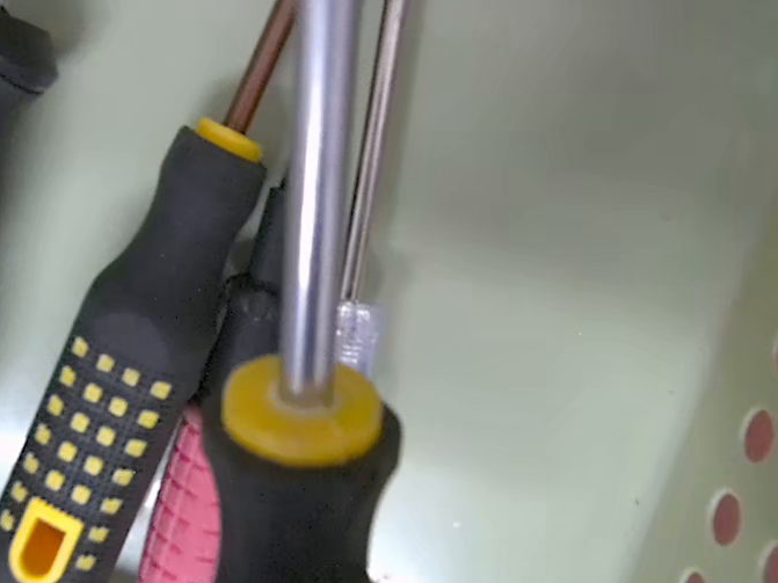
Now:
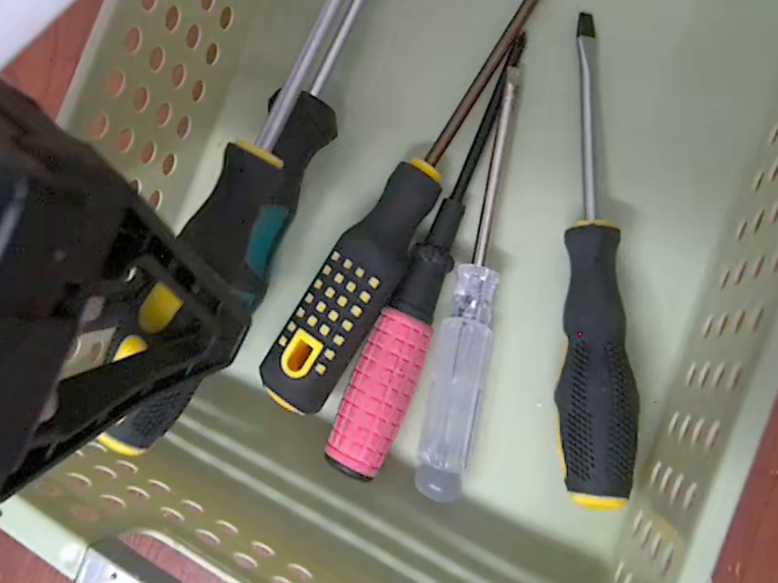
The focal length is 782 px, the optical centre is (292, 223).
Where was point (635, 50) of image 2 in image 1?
out of view
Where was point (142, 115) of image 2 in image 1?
out of view
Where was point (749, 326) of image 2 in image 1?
out of view
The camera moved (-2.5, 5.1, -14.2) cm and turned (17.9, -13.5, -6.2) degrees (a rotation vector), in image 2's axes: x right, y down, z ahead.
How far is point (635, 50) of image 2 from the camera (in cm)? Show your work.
Same point in image 1: out of view, so can't triangulate
Estimated depth ≈ 27.6 cm
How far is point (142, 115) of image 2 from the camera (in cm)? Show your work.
Same point in image 1: out of view, so can't triangulate
Estimated depth ≈ 28.3 cm
